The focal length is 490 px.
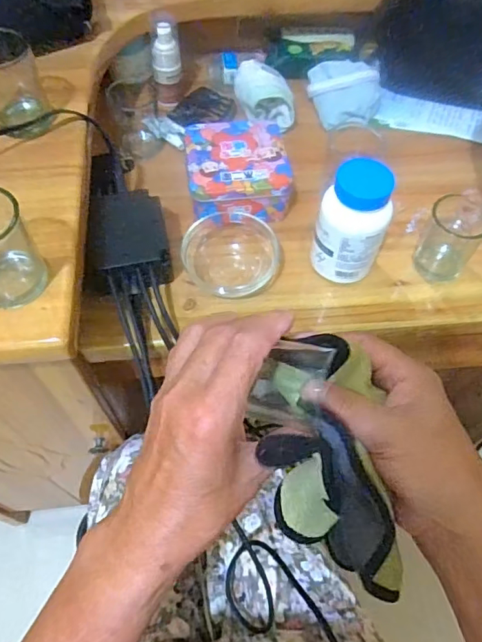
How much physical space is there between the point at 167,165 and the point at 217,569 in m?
0.451

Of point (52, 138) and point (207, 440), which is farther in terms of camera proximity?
point (52, 138)

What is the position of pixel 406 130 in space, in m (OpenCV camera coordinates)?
(0.199, -0.230, 0.595)

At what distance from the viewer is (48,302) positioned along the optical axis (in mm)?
349

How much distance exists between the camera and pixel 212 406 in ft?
0.806

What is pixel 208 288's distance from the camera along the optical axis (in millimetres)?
473

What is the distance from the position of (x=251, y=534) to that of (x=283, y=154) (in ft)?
1.297

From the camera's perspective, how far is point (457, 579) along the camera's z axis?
0.282 metres

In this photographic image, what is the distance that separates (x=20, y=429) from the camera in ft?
1.859

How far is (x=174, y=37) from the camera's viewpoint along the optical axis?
1.803 ft

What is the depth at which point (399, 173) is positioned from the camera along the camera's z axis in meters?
0.565

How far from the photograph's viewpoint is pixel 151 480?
0.261 meters

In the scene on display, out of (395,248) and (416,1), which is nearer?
(395,248)

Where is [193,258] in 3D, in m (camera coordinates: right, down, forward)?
(-0.046, -0.062, 0.484)

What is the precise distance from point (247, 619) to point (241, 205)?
0.416m

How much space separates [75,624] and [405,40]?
0.649 meters

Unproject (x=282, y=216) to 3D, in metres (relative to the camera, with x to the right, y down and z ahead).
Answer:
(0.043, -0.109, 0.515)

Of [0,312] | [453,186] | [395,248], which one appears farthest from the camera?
[453,186]

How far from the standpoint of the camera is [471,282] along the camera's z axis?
48.1cm

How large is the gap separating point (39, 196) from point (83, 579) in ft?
0.923

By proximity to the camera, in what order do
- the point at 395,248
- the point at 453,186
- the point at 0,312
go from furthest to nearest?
the point at 453,186, the point at 395,248, the point at 0,312

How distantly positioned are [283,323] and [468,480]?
0.130 metres

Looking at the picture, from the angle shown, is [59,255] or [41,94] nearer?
[59,255]
